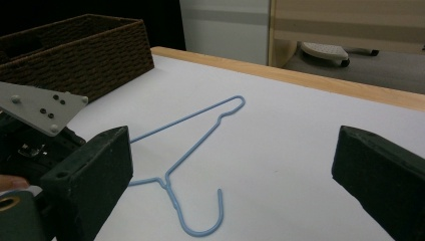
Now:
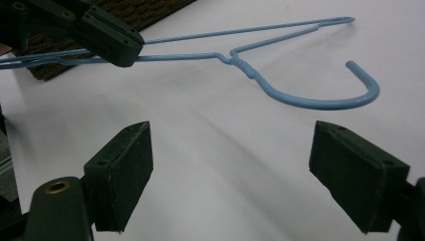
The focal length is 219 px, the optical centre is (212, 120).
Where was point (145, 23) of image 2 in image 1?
[89, 100]
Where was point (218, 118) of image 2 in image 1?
[143, 170]
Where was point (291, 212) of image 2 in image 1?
[185, 222]
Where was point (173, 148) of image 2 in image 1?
hidden
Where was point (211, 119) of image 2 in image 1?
[139, 171]
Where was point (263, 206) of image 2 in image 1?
[169, 222]
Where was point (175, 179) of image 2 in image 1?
[111, 216]
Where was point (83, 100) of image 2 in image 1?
hidden
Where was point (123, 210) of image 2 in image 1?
on the gripper
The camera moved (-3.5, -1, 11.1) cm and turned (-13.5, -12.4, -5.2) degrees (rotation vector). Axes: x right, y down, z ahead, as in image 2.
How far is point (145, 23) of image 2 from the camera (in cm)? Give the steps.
Same point in image 1: (89, 100)
Lens distortion: small
With the camera's turn undone = (89, 100) rotated by (13.5, 12.4, 5.2) degrees = (145, 41)
Shift in y = 41 - 23 = 18 px
Pixels from centre = 41 - 120 = -79 px
Depth = (focal length * move down - pixels from centre * move ahead) / shift = (219 * (-1) - (-79) * 11.1) / 18 = (-219 - (-876.9)) / 18 = 657.9 / 18 = 36.5 cm
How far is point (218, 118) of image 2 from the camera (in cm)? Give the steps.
Same point in image 1: (143, 170)
Lens distortion: small
With the camera's turn undone = (143, 170) rotated by (13.5, 12.4, 5.2) degrees = (192, 113)
Shift in x = 192 - 218 = -26 px
Pixels from centre = 192 - 212 = -20 px
Depth = (focal length * move right - pixels from centre * move ahead) / shift = (219 * (-3.5) - (-20) * 11.1) / (-26) = (-766.5 - (-222)) / (-26) = -544.5 / (-26) = 20.9 cm
